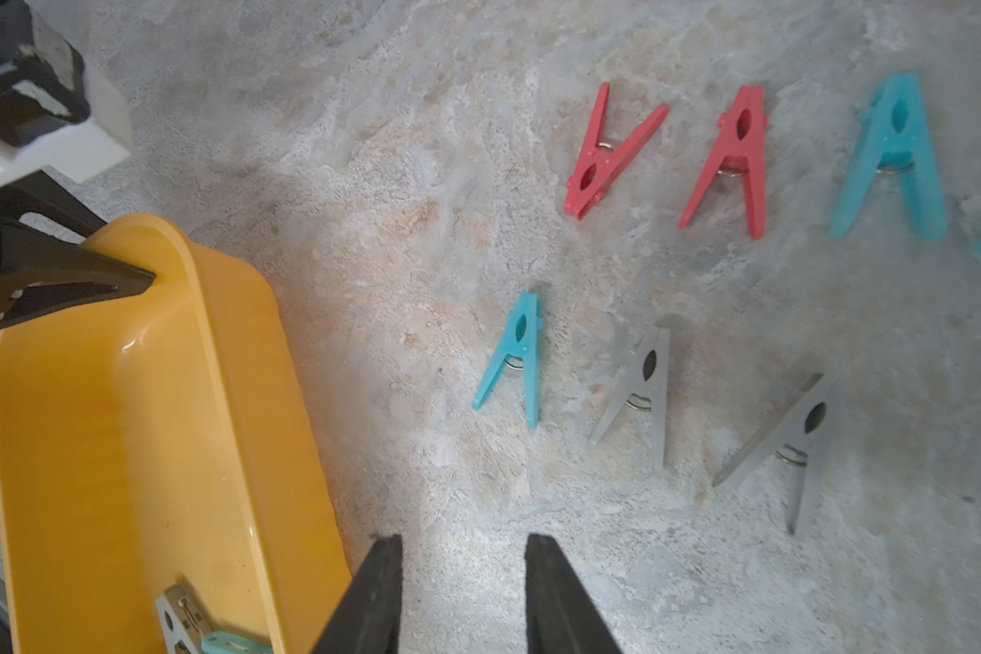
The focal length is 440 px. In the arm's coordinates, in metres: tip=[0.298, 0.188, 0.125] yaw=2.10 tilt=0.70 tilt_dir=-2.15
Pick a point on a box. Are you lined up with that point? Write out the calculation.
Box: pixel (122, 430)
Spot straight below the gripper: (555, 460)
Gap right in the image ≈ -0.276 m
Gap up in the image ≈ 0.002 m
Image right, in the arm's axes = (cos(yaw), sin(yaw)) = (cos(2.10), sin(2.10)) = (-0.505, 0.863)
Image up, in the arm's axes = (-sin(yaw), cos(yaw)) = (-0.863, -0.505)
Move = gap right × image right + gap up × image up = -0.276 × (-0.505, 0.863) + 0.002 × (-0.863, -0.505) = (0.138, -0.239) m
New position = tip + move = (0.298, 0.188) + (0.138, -0.239) = (0.436, -0.051) m
Length of the move = √(0.138² + (-0.239)²) = 0.276 m
Lined up (within 0.02 m)? 0.276 ≥ 0.02, so no
